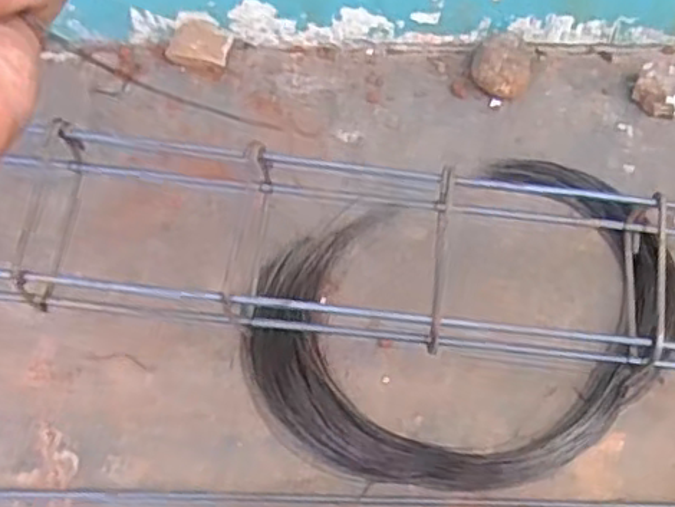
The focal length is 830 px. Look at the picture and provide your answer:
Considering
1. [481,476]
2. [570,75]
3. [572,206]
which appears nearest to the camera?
[481,476]

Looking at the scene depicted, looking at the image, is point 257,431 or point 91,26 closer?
point 257,431

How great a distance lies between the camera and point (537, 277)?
33.85 inches

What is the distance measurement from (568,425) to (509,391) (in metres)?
0.066

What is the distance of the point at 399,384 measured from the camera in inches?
32.44

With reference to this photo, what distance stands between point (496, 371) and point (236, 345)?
26.4 cm

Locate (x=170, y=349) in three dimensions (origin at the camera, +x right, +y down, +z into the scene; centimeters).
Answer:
(-16.6, 9.8, 86.4)

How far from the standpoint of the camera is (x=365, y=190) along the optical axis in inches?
36.32

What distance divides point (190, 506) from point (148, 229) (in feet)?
1.012

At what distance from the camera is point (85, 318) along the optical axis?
87.7 centimetres

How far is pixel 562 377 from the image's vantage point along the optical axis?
0.803 meters

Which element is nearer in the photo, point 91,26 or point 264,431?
point 264,431

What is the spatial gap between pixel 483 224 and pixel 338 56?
279mm

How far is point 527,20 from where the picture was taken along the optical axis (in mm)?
942

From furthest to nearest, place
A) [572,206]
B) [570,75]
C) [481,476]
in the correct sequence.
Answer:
[570,75] > [572,206] > [481,476]

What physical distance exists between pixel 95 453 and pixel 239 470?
0.465 feet

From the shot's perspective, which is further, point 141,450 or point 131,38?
point 131,38

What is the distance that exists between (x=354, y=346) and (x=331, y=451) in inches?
4.27

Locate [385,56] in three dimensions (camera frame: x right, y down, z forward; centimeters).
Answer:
(5.9, -23.1, 99.6)

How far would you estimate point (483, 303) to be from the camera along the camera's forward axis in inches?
33.81

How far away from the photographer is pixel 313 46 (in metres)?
1.012

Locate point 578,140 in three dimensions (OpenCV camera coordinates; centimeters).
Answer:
(27.4, -12.9, 92.6)

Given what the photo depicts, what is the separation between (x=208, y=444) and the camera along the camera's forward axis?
822 mm
